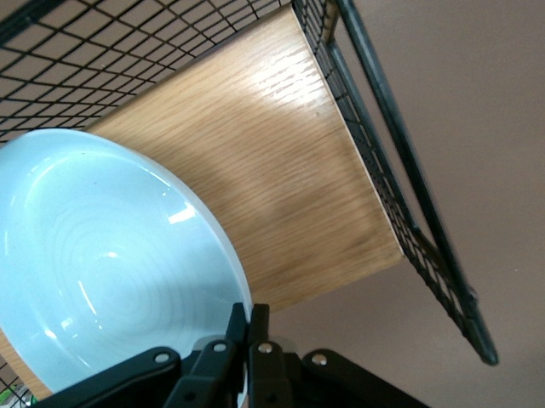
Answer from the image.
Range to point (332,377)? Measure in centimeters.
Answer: 10.1 centimeters
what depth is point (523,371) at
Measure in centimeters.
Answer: 42.1 centimeters
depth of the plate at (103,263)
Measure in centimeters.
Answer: 18.4 centimeters
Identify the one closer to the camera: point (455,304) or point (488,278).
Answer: point (455,304)
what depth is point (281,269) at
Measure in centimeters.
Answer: 21.9 centimeters
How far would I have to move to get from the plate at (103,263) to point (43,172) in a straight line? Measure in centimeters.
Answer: 5.7 centimeters
